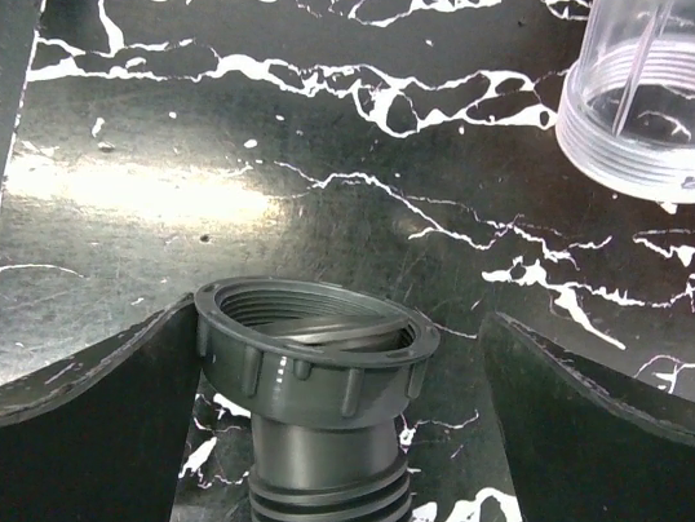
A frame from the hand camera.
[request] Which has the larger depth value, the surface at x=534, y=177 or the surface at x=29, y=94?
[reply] The surface at x=534, y=177.
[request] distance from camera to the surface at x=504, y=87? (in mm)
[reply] 209 mm.
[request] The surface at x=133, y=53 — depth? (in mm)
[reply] 185 mm.
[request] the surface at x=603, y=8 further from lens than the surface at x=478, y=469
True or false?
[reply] False.
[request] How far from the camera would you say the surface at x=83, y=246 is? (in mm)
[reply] 172 mm.
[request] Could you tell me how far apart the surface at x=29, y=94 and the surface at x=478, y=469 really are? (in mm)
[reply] 209 mm.
